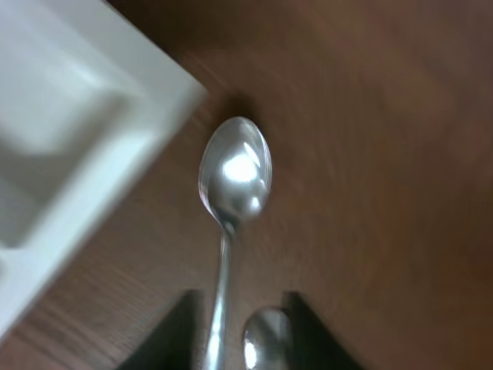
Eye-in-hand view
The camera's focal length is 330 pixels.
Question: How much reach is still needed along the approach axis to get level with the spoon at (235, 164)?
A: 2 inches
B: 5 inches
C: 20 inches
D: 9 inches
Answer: B

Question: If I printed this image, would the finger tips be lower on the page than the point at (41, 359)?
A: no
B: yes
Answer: A

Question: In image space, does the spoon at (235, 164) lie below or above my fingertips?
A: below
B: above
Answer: B

